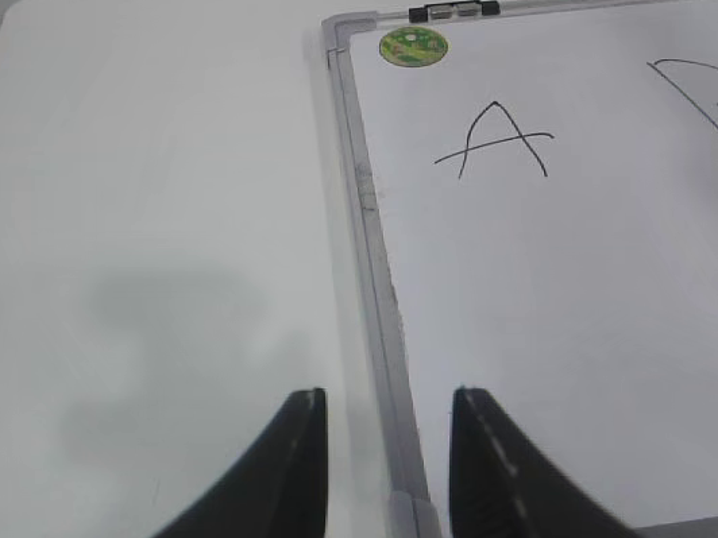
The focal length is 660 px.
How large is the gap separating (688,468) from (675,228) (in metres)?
0.16

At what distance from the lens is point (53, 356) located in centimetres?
37.8

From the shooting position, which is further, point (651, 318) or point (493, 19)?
point (493, 19)

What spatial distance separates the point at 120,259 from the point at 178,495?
15.9cm

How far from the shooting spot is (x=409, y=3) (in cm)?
59.6

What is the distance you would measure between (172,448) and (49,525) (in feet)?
0.21

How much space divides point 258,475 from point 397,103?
0.45 meters

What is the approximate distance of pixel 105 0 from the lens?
600mm

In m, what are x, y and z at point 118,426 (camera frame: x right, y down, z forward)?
(-0.125, 0.082, 0.352)

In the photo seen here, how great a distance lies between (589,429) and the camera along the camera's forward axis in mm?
345

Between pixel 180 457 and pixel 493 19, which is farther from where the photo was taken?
pixel 493 19

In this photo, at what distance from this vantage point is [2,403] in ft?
1.18

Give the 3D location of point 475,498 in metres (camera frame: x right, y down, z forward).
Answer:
(0.017, 0.033, 0.096)

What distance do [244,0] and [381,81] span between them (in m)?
0.17

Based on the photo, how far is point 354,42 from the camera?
557 millimetres

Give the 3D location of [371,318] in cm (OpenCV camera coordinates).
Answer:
(0.8, 2.9, 38.8)

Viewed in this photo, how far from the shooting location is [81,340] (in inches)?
15.13

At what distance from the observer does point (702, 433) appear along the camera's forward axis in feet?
1.12

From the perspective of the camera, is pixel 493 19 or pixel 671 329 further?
pixel 493 19

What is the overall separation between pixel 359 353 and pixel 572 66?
316 mm

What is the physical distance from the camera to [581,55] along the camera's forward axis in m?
0.54
